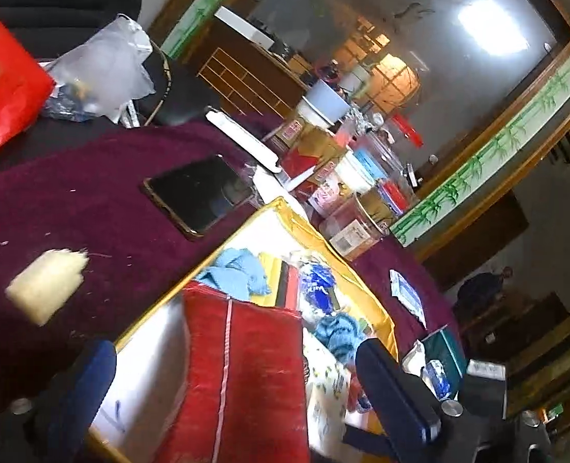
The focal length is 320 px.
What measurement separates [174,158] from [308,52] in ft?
4.344

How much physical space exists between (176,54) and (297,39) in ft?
1.980

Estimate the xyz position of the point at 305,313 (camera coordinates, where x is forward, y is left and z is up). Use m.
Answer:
(0.291, -0.020, -0.076)

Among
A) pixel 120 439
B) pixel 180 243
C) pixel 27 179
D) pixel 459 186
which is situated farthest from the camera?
pixel 459 186

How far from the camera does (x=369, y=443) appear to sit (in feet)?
0.706

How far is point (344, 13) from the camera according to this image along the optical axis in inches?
48.78

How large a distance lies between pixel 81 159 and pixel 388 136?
52.7 centimetres

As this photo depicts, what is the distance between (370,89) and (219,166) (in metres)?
1.248

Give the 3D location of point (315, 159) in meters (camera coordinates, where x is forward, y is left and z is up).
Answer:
(0.480, -0.049, 0.110)

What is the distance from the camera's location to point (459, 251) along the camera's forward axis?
14.729 ft

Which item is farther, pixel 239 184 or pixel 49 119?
pixel 49 119

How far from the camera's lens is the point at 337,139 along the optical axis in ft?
1.661

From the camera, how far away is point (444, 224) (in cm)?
147.7

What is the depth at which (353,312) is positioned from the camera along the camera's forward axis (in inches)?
14.90

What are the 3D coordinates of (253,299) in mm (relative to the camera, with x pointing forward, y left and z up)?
(251, 25, -55)

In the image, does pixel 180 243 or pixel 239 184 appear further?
pixel 239 184

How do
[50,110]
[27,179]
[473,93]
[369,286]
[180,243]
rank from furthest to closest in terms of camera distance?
[473,93] → [50,110] → [369,286] → [180,243] → [27,179]

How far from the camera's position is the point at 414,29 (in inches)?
46.29

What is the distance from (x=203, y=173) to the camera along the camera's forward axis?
34.9cm

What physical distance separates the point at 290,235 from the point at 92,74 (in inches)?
29.03

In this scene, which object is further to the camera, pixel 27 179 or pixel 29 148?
pixel 29 148

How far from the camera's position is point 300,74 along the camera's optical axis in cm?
129.4

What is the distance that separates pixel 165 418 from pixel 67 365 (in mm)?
64
